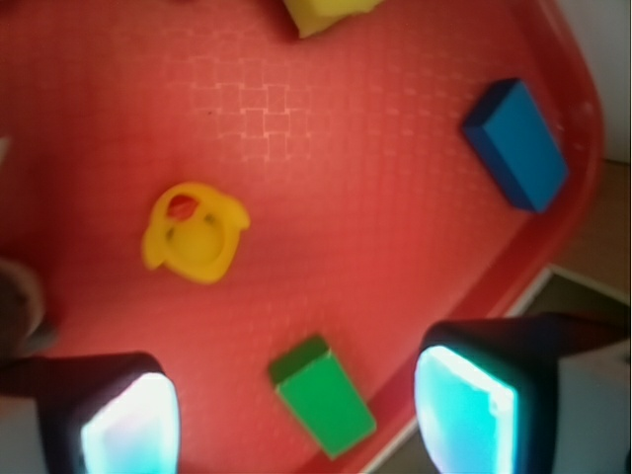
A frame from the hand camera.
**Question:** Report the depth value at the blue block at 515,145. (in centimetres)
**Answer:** 13.9

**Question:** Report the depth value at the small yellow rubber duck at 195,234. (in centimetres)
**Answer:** 10.2

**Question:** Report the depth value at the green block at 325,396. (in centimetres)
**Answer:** 14.7

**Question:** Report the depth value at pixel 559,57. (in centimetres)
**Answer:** 13.9

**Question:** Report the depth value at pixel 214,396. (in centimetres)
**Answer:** 14.6

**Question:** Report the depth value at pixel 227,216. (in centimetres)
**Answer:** 10.3

